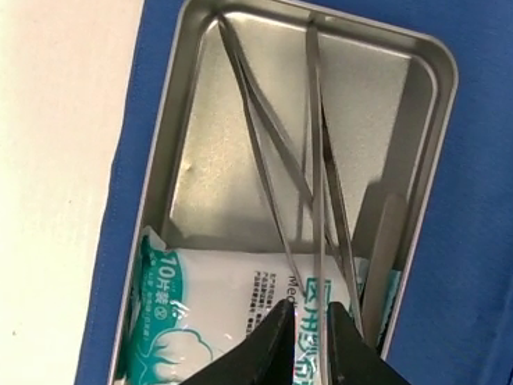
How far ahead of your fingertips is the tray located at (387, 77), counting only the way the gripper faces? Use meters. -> 0.090 meters.
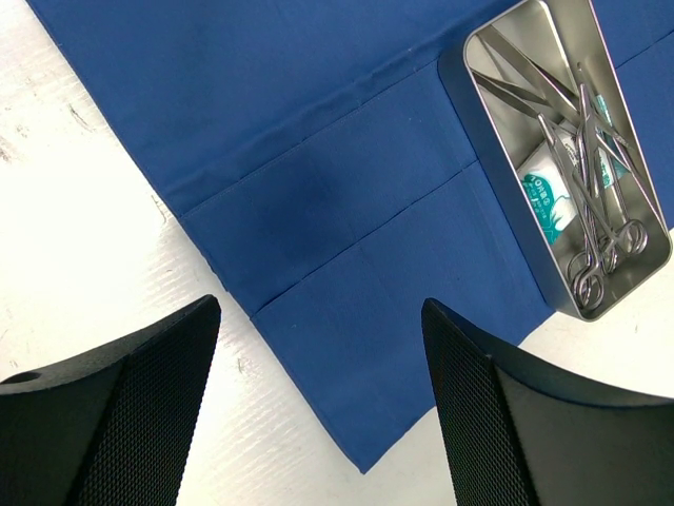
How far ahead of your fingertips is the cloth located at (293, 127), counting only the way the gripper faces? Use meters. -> 0.118 meters.
